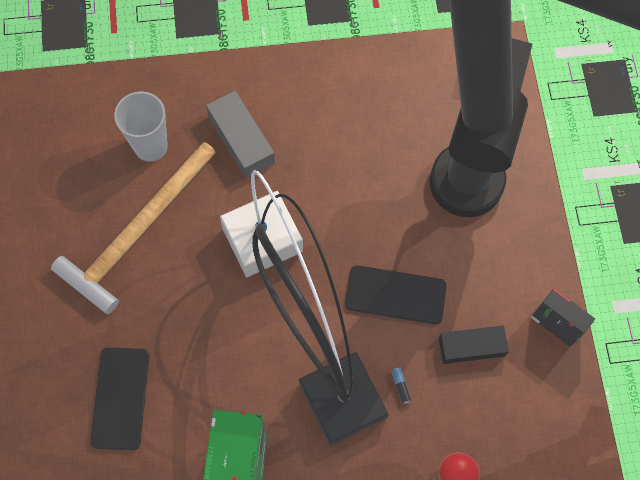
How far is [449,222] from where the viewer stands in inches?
59.73

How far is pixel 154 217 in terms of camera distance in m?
1.494

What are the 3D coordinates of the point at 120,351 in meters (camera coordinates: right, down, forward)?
(-0.290, 0.162, 1.434)

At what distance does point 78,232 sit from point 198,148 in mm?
223

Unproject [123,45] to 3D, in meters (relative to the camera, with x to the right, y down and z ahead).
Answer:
(-0.495, -0.490, 2.488)

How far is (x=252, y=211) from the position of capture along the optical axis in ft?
4.773

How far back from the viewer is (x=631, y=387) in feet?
7.264

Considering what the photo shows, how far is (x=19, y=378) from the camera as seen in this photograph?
1426 mm

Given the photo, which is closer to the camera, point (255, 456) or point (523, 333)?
point (255, 456)

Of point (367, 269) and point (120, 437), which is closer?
point (120, 437)

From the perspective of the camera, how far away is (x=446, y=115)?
1.578 metres

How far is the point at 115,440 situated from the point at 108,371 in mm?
100

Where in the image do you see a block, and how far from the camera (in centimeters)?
(240, 134), 151.7 centimeters

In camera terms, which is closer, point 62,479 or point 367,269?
point 62,479

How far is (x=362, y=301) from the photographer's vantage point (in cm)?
146.4

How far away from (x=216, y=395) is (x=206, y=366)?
0.045 metres

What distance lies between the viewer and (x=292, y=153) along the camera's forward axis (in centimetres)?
155.2

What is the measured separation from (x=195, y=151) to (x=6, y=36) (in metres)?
1.194

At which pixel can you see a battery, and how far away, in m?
(401,385), 1.417 m
